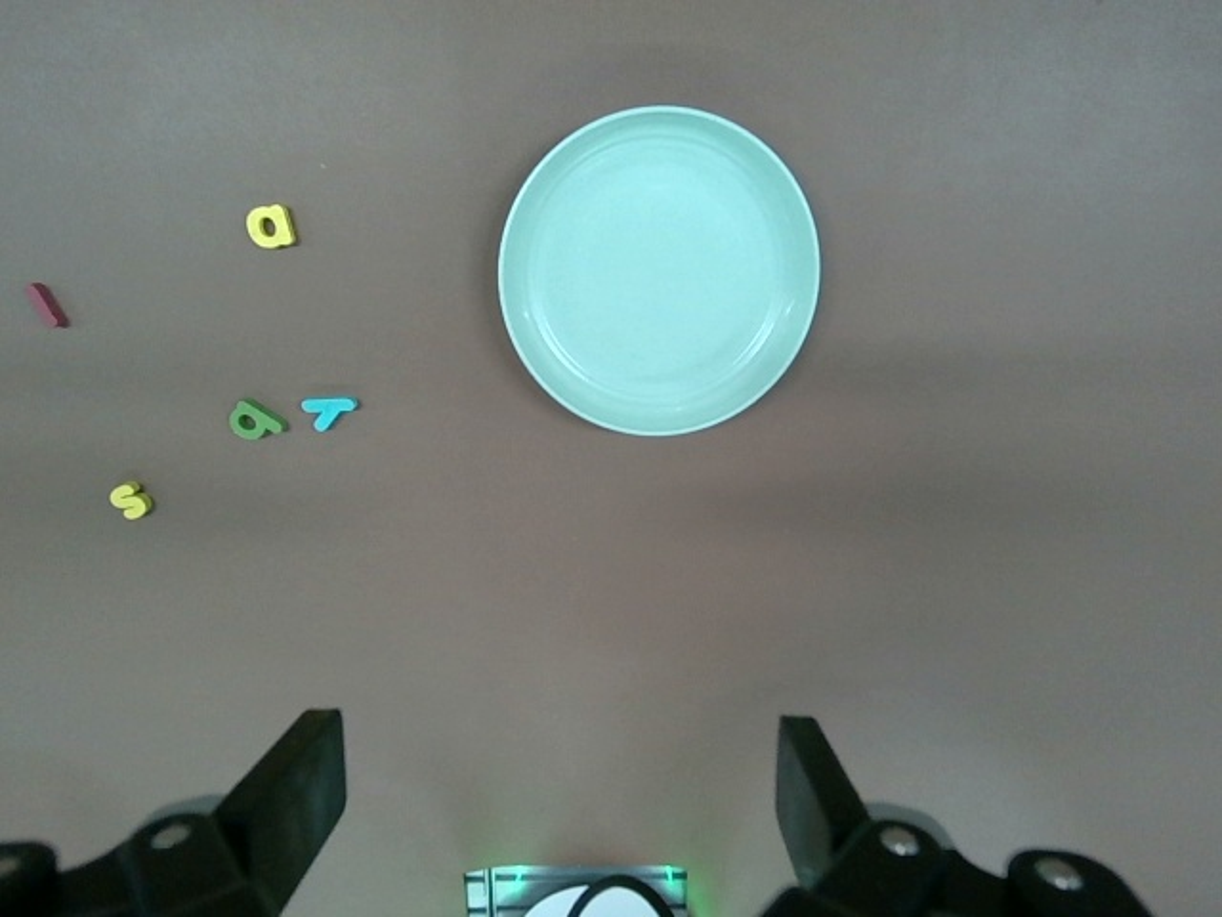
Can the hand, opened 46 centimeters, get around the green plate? yes
